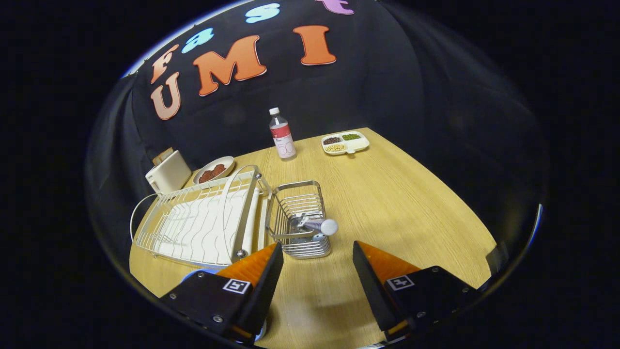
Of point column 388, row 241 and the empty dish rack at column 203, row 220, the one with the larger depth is the empty dish rack at column 203, row 220.
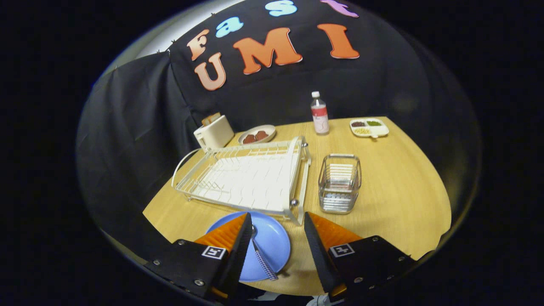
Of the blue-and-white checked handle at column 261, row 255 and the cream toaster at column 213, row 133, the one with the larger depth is the cream toaster.
